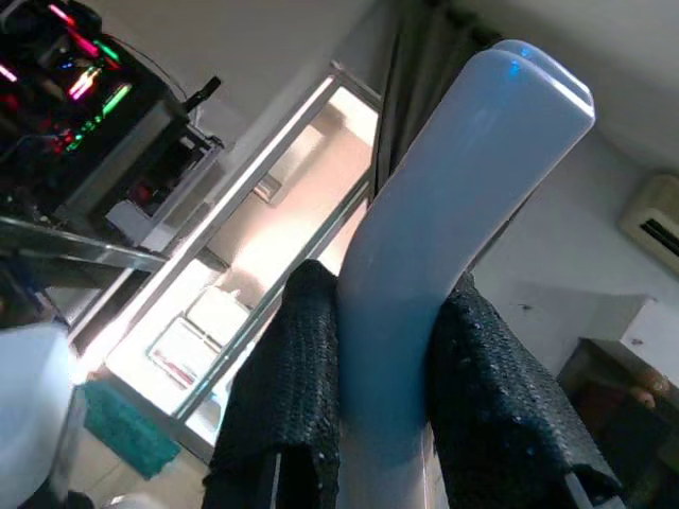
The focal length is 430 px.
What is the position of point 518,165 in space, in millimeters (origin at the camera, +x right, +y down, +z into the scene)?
(30, -14, 73)

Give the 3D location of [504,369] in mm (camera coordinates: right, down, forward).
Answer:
(23, 17, 61)

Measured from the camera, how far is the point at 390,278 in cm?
7.6

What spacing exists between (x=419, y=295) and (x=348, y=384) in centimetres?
2.2

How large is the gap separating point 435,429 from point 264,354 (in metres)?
0.030

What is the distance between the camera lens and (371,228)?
0.078 meters

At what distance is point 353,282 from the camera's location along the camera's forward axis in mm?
79

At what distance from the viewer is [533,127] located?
7.0 cm

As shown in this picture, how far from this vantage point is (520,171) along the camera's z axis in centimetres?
7.3

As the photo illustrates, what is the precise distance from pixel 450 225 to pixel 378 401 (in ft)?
0.117

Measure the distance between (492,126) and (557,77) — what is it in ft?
0.045

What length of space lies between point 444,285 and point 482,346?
0.047 ft

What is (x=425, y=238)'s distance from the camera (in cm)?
7.4

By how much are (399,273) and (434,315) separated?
1.0 cm

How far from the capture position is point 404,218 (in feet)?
0.245

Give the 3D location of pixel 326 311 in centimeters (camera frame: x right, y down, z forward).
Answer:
(-0.3, 1.1, 7.8)

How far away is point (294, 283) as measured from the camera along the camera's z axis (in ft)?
0.281

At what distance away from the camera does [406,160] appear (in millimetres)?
78
